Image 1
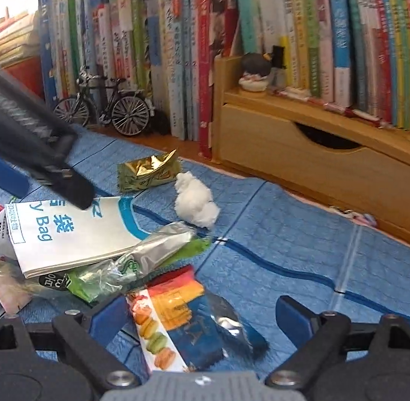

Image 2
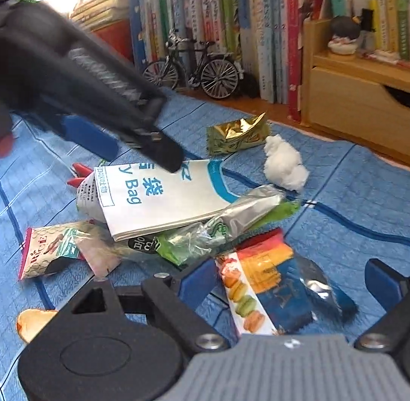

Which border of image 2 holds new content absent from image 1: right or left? Left
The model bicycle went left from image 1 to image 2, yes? No
